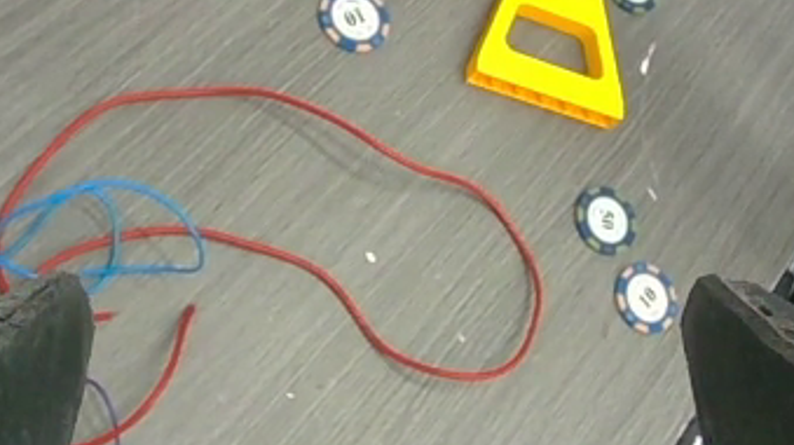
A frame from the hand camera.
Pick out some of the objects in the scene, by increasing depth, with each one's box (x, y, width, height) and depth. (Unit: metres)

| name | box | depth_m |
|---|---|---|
| poker chip | [614, 262, 65, 73] | 0.569 |
| poker chip | [574, 187, 63, 68] | 0.576 |

